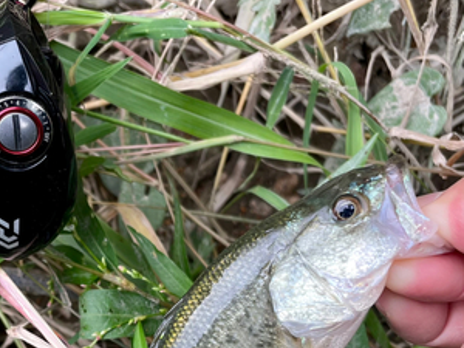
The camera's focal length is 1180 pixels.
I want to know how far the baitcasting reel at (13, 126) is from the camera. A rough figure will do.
12 in
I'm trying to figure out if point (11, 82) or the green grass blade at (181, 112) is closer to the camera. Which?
Point (11, 82)
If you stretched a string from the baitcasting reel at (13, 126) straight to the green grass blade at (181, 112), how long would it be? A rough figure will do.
3 in
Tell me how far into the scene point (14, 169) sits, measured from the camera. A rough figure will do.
13 in
